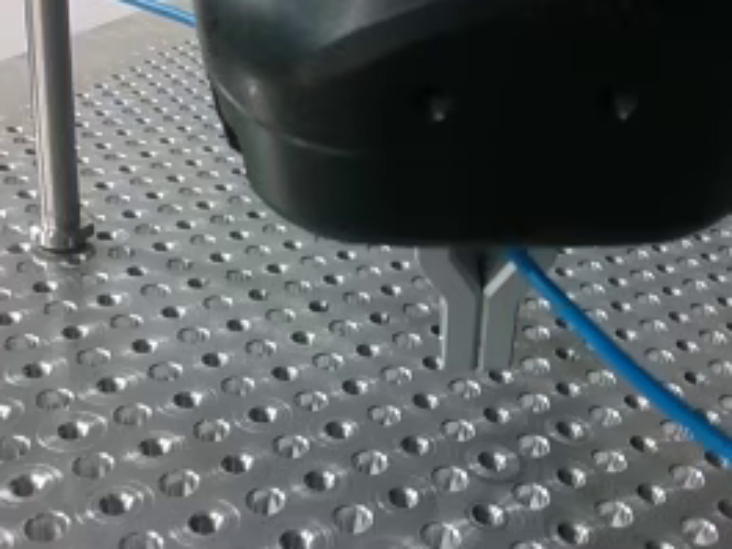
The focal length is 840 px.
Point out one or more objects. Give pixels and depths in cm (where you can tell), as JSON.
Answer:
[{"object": "blue cable", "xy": [708, 428]}, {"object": "post", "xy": [56, 117], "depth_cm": 26.4}]

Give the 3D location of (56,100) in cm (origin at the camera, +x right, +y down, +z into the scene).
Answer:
(-9.3, -5.2, 26.1)

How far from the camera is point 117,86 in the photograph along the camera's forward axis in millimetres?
451

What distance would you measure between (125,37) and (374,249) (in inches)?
12.27

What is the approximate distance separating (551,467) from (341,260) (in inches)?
4.69

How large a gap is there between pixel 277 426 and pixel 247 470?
1.6 centimetres

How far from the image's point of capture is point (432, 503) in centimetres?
19.3

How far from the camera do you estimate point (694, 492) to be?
20.5 cm

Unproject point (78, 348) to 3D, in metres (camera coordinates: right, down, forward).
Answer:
(-0.078, 0.020, 0.234)

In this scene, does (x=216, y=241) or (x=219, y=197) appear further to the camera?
(x=219, y=197)

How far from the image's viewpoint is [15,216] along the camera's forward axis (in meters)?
0.301

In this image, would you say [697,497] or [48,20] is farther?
[48,20]

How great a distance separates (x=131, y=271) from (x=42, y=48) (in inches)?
2.81

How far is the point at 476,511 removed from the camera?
0.193 metres

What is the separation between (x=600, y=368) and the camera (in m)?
0.254

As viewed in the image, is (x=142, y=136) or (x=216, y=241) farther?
(x=142, y=136)

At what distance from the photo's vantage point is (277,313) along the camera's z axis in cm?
26.4

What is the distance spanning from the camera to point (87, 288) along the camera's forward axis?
0.264m
